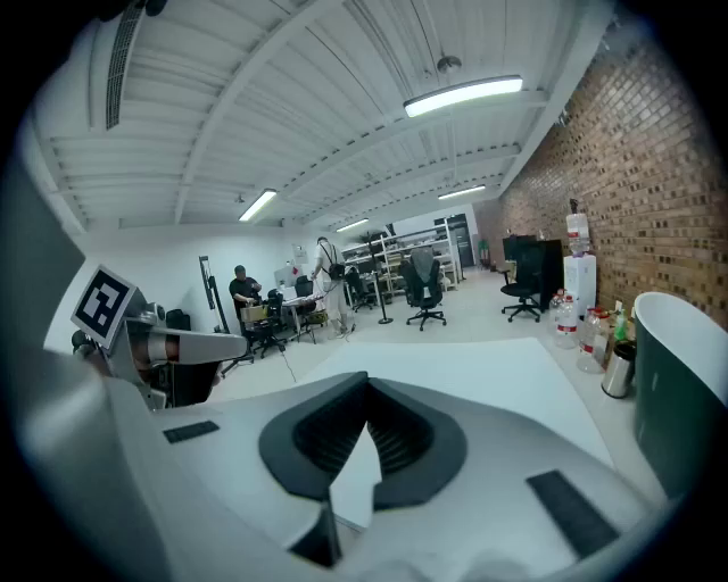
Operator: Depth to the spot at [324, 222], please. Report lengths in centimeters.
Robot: 508.6 centimeters
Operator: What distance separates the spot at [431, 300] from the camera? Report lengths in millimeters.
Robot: 2348 millimeters
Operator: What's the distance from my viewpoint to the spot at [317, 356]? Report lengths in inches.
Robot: 91.0 inches
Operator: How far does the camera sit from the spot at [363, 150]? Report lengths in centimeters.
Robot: 198.3 centimeters
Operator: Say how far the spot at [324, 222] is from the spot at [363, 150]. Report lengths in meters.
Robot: 3.351 meters
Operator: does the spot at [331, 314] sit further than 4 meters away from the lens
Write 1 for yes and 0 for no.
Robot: 0
